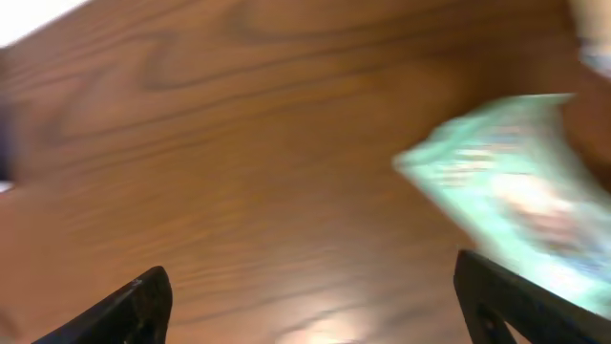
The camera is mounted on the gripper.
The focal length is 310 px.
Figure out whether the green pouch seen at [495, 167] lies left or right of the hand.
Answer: right
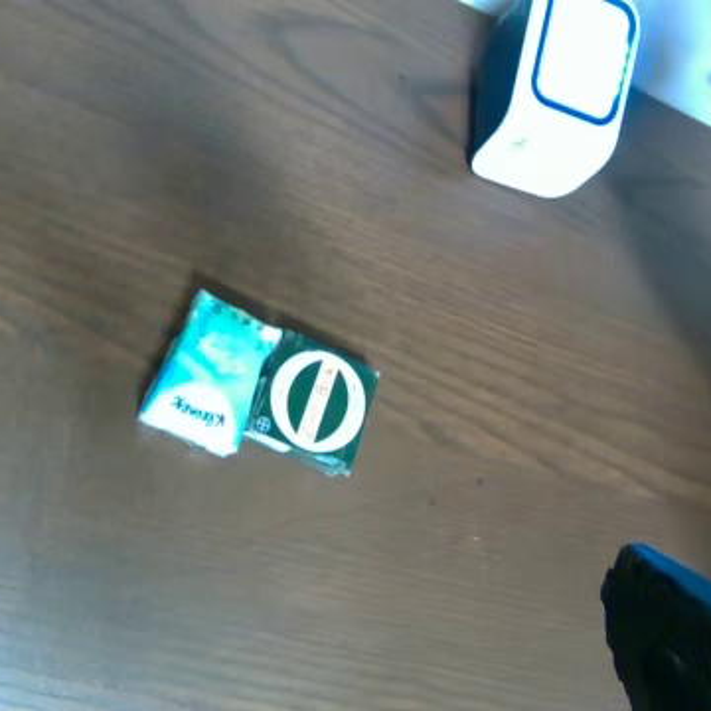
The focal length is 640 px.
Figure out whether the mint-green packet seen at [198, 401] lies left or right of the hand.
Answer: left
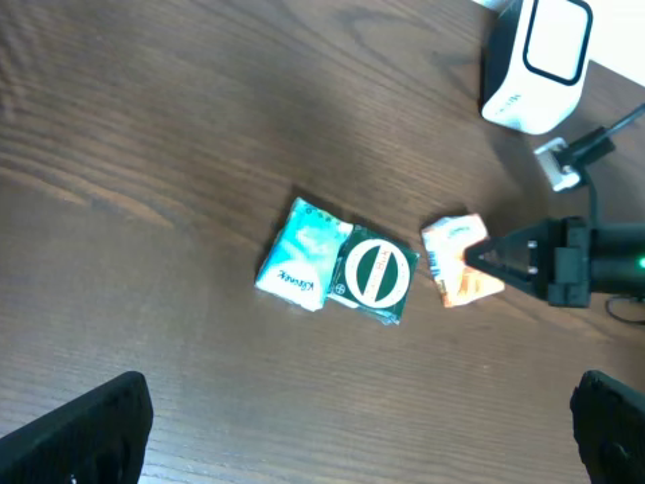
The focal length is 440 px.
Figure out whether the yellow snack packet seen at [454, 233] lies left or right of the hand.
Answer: right
